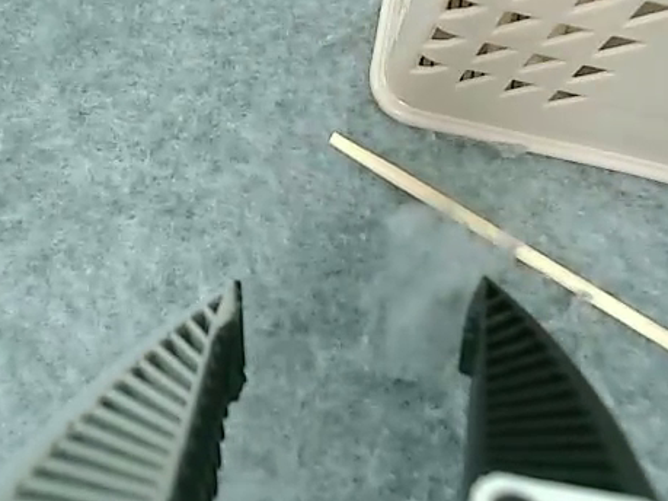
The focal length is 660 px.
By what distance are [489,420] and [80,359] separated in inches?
5.55

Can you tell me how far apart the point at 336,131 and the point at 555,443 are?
0.152 m

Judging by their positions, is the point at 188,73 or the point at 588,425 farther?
the point at 188,73

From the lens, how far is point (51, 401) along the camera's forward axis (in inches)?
7.55

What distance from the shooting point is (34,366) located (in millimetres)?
194

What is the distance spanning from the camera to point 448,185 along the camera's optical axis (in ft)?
0.725

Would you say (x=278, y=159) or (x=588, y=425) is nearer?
(x=588, y=425)

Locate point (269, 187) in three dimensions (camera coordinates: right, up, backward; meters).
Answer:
(-0.021, 0.021, -0.215)

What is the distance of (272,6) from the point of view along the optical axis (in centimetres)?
23.4

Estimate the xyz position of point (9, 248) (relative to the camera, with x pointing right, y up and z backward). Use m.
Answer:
(-0.100, 0.001, -0.202)

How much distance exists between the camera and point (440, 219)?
8.55 inches

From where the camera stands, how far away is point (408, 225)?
0.708 ft

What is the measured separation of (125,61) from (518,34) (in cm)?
12.9

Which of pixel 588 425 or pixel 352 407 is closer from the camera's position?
pixel 588 425

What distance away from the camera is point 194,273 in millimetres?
205

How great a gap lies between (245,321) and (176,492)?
120 millimetres

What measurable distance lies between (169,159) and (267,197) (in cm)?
3.5

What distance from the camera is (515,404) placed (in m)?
0.097

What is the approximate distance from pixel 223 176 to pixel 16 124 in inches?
2.75

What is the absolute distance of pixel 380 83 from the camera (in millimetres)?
227

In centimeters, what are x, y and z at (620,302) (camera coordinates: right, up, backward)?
(9.2, -1.6, -21.4)
